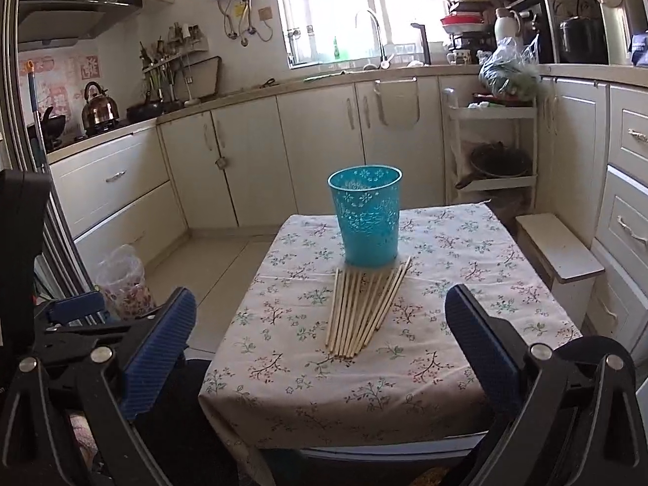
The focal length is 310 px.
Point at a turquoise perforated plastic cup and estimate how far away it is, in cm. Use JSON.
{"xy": [365, 194], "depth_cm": 47.7}
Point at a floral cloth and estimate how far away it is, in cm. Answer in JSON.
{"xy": [274, 388], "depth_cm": 31.9}
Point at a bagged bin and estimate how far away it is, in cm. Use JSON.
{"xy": [120, 274], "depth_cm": 97.8}
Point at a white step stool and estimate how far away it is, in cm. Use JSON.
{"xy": [566, 265], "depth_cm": 60.8}
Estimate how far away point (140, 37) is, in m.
1.726
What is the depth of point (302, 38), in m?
1.752
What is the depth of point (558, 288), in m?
0.588
